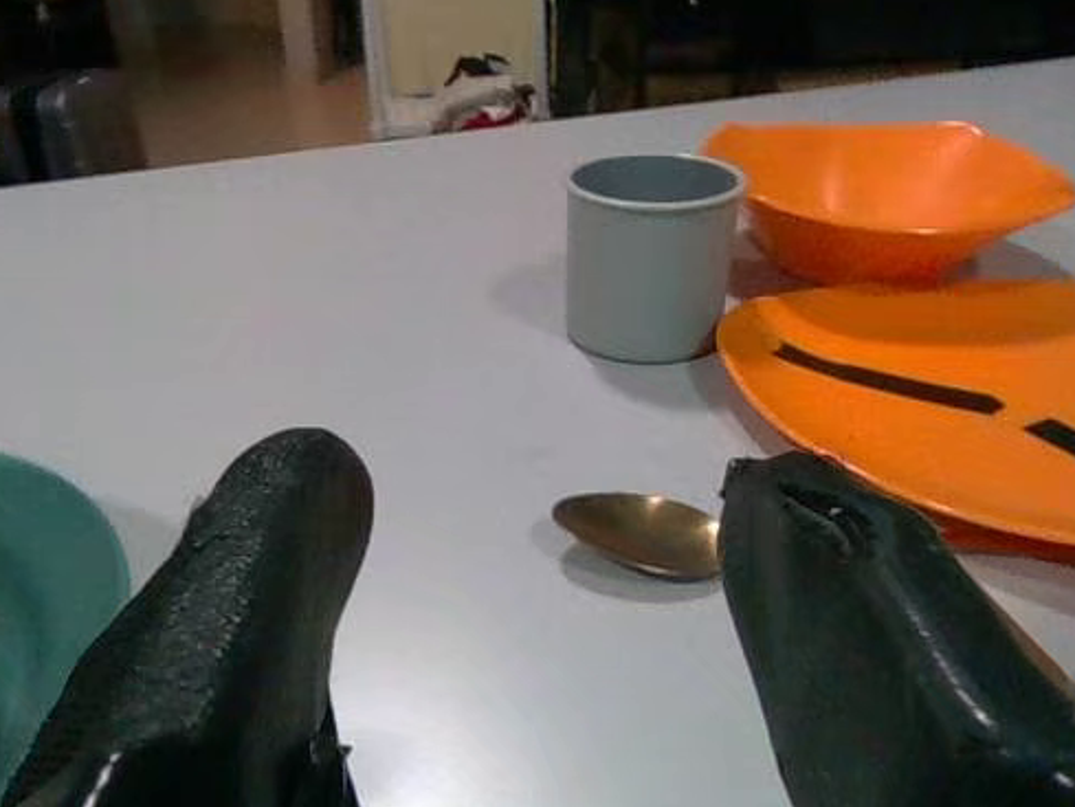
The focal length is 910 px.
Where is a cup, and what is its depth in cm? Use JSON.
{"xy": [649, 214], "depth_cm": 38.1}
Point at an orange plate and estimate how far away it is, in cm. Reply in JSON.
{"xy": [1069, 352], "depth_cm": 41.3}
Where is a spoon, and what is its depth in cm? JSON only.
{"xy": [654, 535], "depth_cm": 30.5}
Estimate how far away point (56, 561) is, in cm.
27.7
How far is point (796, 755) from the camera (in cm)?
7.9
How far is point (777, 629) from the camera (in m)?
0.084
